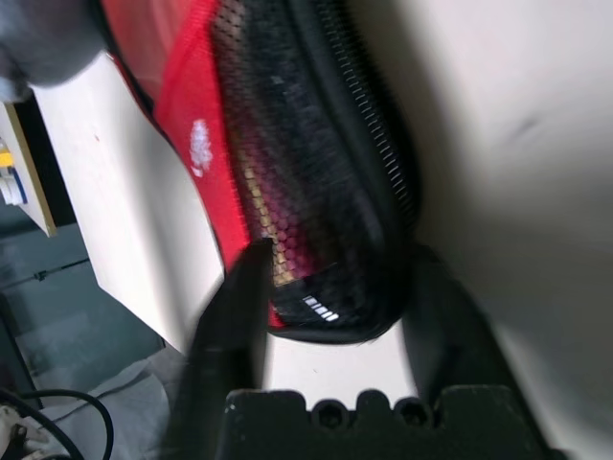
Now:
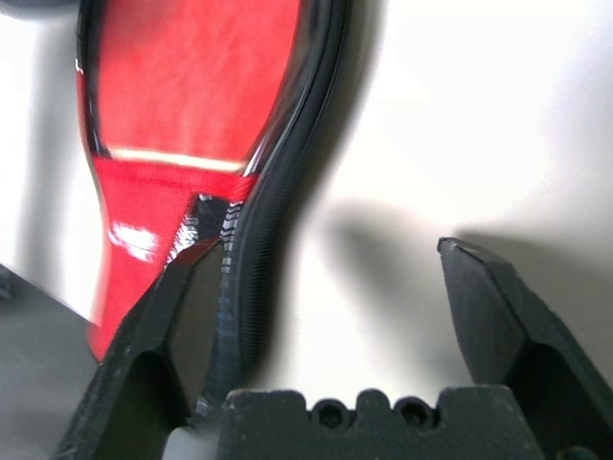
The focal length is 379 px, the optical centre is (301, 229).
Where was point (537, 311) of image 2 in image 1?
on the gripper
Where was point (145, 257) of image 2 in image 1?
hidden
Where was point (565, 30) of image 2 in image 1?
out of view
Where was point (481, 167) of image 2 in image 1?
out of view
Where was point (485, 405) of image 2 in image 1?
on the gripper
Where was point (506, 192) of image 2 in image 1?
out of view
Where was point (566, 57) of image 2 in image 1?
out of view
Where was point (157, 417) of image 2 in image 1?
on the gripper
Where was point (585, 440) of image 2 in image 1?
on the gripper
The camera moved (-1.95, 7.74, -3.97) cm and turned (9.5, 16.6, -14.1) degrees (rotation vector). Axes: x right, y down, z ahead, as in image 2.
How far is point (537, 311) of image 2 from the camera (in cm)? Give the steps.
Same point in image 1: it moves with the camera, so can't triangulate
Depth by eye ≈ 8.1 cm
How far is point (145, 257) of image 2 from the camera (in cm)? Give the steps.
Same point in image 1: hidden, so can't triangulate
Depth by eye ≈ 18.5 cm
